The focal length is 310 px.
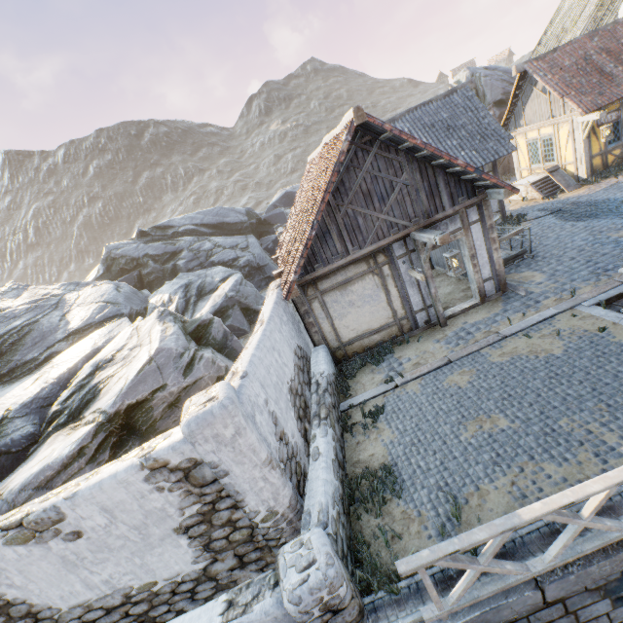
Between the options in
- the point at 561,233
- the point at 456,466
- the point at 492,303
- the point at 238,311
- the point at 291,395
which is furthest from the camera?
the point at 238,311

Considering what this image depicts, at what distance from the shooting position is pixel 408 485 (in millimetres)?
5406

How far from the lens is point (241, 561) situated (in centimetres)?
473

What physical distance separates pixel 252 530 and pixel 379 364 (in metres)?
5.33

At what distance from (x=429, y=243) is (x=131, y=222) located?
292ft

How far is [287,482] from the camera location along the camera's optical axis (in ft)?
15.1

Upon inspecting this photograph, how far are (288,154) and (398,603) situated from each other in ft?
280

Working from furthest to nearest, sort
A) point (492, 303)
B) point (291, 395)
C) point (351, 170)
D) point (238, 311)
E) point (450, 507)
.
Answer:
1. point (238, 311)
2. point (492, 303)
3. point (351, 170)
4. point (291, 395)
5. point (450, 507)

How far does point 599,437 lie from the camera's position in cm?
482

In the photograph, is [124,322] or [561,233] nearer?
[561,233]

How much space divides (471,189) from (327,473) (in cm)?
745

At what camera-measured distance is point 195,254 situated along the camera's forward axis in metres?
22.7

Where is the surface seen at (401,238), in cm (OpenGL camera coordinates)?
(240, 196, -830)

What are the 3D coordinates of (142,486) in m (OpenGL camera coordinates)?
(-2.19, -2.26, -4.04)

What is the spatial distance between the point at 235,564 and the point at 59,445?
5785 millimetres

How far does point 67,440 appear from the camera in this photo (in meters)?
7.46

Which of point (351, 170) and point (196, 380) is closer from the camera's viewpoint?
point (351, 170)

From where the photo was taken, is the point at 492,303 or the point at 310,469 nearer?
the point at 310,469

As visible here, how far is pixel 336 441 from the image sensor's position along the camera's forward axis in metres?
6.30

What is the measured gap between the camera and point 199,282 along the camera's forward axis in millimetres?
18312

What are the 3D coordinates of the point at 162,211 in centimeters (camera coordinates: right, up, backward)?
(-3784, 2526, -7888)

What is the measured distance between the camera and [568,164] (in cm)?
1473

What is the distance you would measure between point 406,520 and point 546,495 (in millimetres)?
2027
